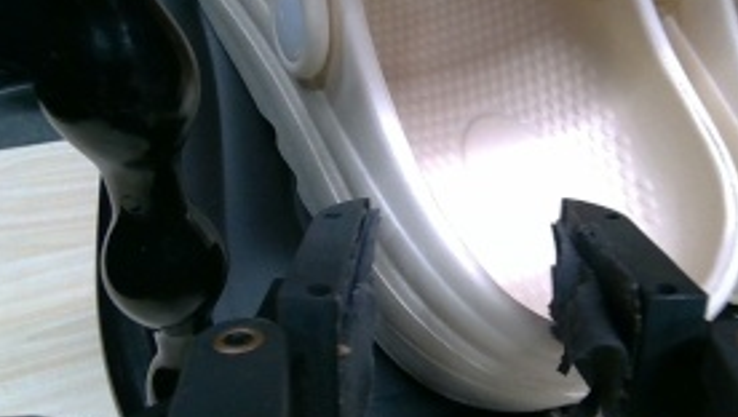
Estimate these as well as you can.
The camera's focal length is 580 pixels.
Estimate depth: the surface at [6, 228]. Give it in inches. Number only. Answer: 13.7
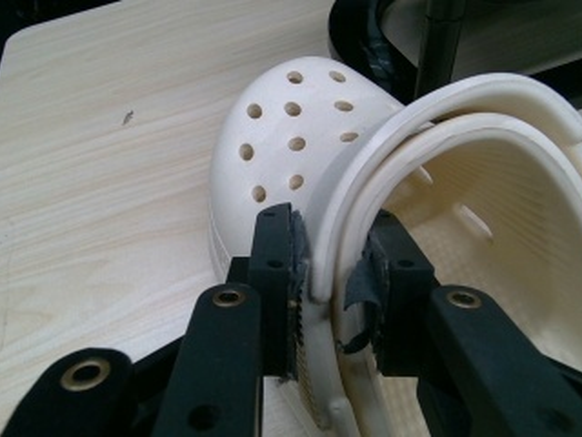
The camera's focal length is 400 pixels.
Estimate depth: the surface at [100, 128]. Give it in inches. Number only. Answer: 11.3
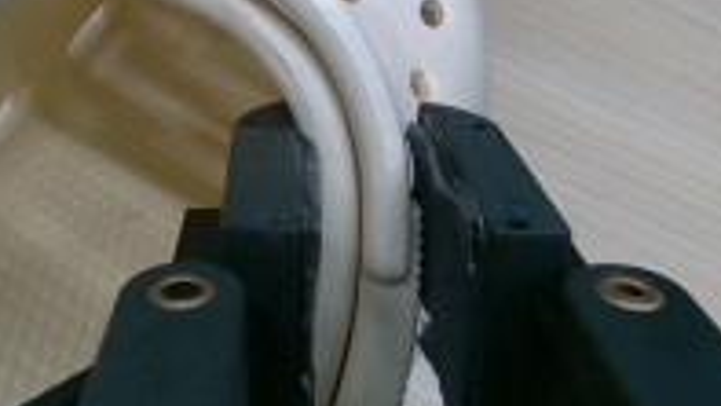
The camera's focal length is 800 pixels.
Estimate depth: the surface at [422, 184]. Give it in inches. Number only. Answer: 3.7
